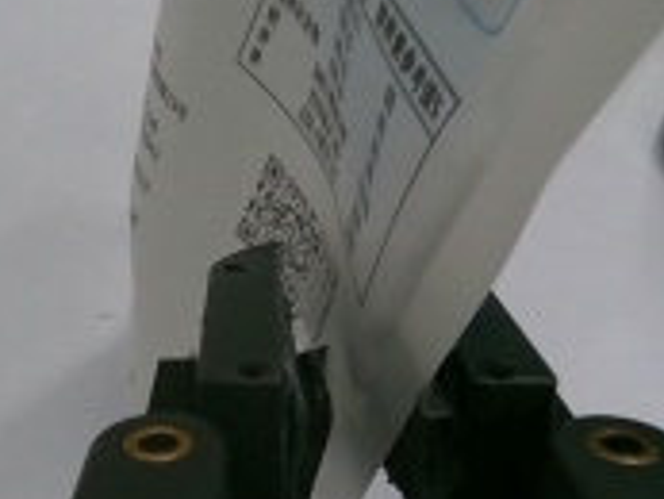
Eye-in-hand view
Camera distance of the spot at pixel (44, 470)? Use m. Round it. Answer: Approximately 0.15 m.
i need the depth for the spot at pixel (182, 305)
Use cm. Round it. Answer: Depth: 15 cm.
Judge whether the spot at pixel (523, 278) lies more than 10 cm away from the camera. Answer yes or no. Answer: Yes
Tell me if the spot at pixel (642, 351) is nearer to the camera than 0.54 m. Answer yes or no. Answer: Yes
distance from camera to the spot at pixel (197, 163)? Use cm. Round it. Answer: It's about 13 cm away.
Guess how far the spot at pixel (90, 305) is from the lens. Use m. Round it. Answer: 0.18 m from the camera.
